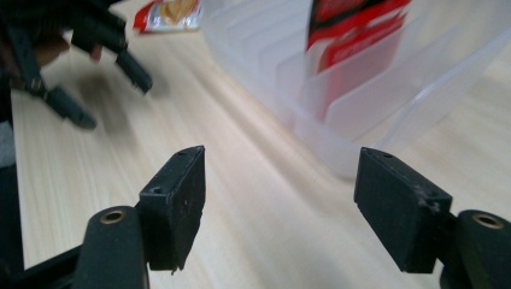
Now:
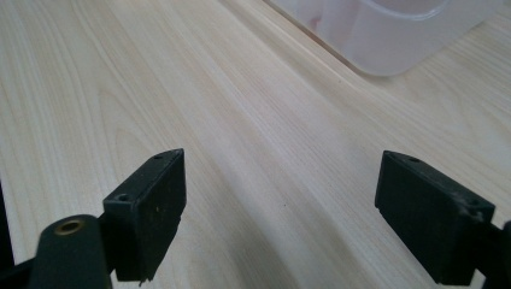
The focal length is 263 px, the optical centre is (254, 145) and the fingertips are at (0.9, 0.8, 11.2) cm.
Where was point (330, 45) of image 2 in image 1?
[306, 143]
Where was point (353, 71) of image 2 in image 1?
[326, 171]
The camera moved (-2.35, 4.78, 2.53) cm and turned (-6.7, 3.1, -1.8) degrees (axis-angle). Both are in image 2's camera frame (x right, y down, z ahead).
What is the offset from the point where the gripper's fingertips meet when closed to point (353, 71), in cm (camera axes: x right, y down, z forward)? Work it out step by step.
Match in image 1: (326, 171)
Lens distortion: small
Corrected for the turn = (326, 171) rotated by (6.7, -3.1, 1.8) degrees = (310, 142)
Shift in y = 142 - 71 = 71 px
Pixels from centre = 142 - 145 = -3 px
Depth = (focal length * move down - pixels from centre * move ahead) / shift = (263 * 4.78 - (-3) * 2.53) / 71 = (1257.14 - (-7.59)) / 71 = 1264.73 / 71 = 17.8 cm
Right of the camera = (x - centre x) * depth / focal length = (353 - 254) * 17.8 / 263 = 6.7 cm
Down from the camera = (y - centre y) * depth / focal length = (71 - 145) * 17.8 / 263 = -5.0 cm
Offset = (right, down, depth) - fingertips = (6.7, -5.0, 17.8) - (0.9, 0.8, 11.2) = (5.8, -5.8, 6.6) cm
If I closed now, would that point be between the fingertips? no
